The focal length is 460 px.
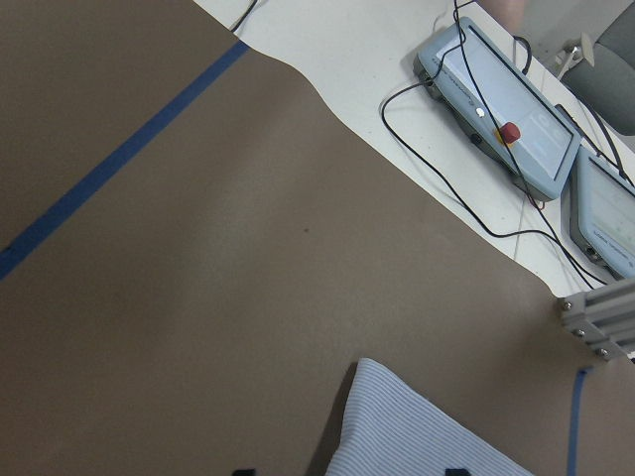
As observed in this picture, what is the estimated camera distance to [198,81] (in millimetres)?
332

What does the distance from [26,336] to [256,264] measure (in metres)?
0.128

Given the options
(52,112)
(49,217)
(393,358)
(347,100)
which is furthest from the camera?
(347,100)

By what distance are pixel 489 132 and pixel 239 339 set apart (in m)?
0.537

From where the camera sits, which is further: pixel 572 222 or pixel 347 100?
pixel 572 222

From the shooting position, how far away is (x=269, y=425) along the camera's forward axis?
0.831 ft

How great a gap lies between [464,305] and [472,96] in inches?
16.44

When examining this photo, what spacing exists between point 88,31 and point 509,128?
55.4 centimetres

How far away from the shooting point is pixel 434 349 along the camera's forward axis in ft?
1.106

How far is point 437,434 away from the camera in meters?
0.303

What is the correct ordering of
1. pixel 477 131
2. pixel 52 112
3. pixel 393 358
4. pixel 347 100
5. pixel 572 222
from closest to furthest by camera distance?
pixel 52 112, pixel 393 358, pixel 347 100, pixel 477 131, pixel 572 222

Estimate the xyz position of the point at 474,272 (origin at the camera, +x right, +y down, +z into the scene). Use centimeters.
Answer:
(13.5, 2.7, 39.7)

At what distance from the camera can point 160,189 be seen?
0.921ft

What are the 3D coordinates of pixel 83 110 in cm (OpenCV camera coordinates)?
(-14.1, -7.8, 27.7)

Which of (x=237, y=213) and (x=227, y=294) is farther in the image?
(x=237, y=213)

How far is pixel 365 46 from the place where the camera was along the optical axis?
660 millimetres

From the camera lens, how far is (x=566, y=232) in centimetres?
71.7

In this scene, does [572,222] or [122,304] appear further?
[572,222]

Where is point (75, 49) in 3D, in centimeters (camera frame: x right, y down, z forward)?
(-15.4, -12.2, 29.3)

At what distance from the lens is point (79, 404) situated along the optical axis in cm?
21.3

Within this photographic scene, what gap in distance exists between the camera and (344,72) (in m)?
0.609

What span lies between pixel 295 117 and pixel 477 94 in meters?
0.429

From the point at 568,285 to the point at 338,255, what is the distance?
476 millimetres
